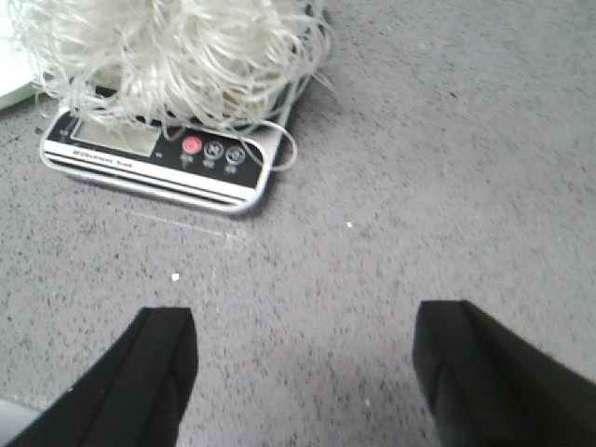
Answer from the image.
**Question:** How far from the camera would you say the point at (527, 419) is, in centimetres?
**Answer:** 7.3

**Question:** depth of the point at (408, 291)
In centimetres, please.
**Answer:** 27.6

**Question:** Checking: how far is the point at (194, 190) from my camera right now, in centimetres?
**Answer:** 28.2

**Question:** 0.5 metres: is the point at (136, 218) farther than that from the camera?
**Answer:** no

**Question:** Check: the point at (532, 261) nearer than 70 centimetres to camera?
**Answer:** yes

